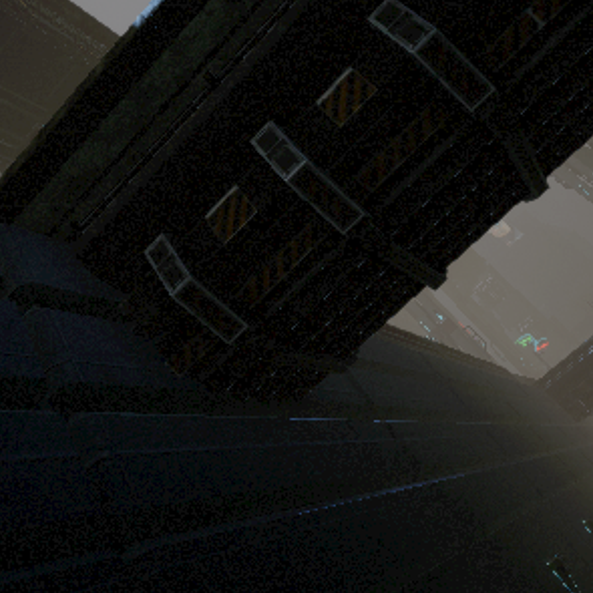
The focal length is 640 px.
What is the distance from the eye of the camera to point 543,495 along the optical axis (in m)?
14.5

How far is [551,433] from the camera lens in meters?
23.0

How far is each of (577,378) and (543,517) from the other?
19713 mm

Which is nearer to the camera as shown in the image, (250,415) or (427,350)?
(250,415)

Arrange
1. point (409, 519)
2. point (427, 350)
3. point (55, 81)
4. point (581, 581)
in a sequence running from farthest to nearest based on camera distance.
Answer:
point (427, 350), point (55, 81), point (581, 581), point (409, 519)

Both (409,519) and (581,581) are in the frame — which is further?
(581,581)

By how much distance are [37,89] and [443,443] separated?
45.6ft

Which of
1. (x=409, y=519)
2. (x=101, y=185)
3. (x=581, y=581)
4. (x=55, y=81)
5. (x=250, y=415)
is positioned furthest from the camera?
(x=55, y=81)

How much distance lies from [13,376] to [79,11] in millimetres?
15983

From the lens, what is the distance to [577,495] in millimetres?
19145

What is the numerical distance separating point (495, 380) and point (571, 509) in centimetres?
569

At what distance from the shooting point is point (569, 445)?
24745 millimetres

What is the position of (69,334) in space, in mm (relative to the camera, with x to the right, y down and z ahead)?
(-1737, 286, 4829)

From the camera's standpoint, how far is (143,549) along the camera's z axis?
4.06m

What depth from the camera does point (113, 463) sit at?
169 inches

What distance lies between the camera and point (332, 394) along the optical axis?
8.72 meters

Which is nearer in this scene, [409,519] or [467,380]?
[409,519]

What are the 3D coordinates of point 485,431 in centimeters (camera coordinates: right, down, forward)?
(373, 260, 1478)

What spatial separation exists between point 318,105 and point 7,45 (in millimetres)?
13931

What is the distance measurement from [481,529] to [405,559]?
305cm

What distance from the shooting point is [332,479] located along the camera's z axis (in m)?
6.87

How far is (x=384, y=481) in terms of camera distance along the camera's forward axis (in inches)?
324

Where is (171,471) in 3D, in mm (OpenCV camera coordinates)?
(-906, 1195, 4750)
